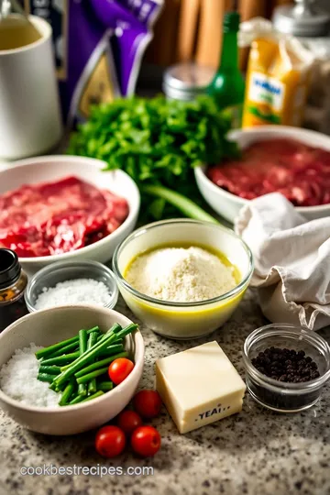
Of the green glass bottle and the small bowl of white salt seen at (x=71, y=286), the more remote from the camera is the green glass bottle.
Of the fresh parsley bunch and the fresh green bean pile, the camera is farther from the fresh parsley bunch.
